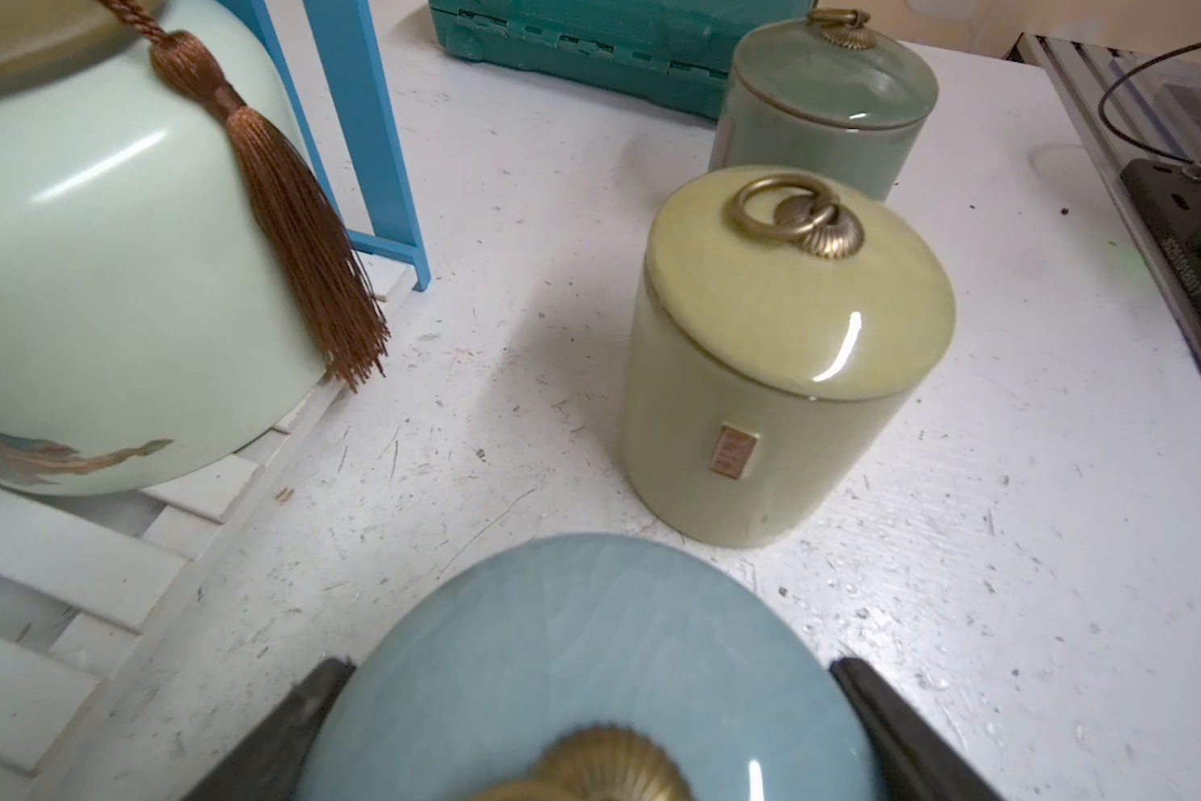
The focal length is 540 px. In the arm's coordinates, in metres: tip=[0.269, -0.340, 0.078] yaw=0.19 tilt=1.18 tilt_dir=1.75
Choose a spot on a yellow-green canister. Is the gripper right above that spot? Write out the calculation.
Yellow-green canister: at (798, 308)
Going straight down, the gripper lands at: (594, 685)
Gap right in the picture ≈ 0.045 m
Gap up in the picture ≈ 0.068 m
Picture right, in the arm's axes = (cos(yaw), sin(yaw)) = (cos(0.19), sin(0.19)) = (0.982, 0.189)
Picture up, in the arm's axes = (-sin(yaw), cos(yaw)) = (-0.189, 0.982)
Move = gap right * picture right + gap up * picture up = 0.045 * (0.982, 0.189) + 0.068 * (-0.189, 0.982) = (0.031, 0.075) m
Goal = tip + move = (0.269, -0.340) + (0.031, 0.075) = (0.300, -0.265) m
Length of the move = sqrt(0.031^2 + 0.075^2) = 0.081 m
Lined up (within 0.02 m)? 0.081 >= 0.02, so no
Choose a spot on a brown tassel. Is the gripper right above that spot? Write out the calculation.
Brown tassel: at (295, 214)
Going straight down, the gripper lands at: (594, 685)
Gap right in the picture ≈ -0.081 m
Gap up in the picture ≈ 0.103 m
Picture right, in the arm's axes = (cos(yaw), sin(yaw)) = (cos(0.19), sin(0.19)) = (0.982, 0.189)
Picture up, in the arm's axes = (-sin(yaw), cos(yaw)) = (-0.189, 0.982)
Move = gap right * picture right + gap up * picture up = -0.081 * (0.982, 0.189) + 0.103 * (-0.189, 0.982) = (-0.099, 0.086) m
Goal = tip + move = (0.269, -0.340) + (-0.099, 0.086) = (0.170, -0.254) m
Length of the move = sqrt((-0.099)^2 + 0.086^2) = 0.131 m
Lined up (within 0.02 m)? 0.131 >= 0.02, so no
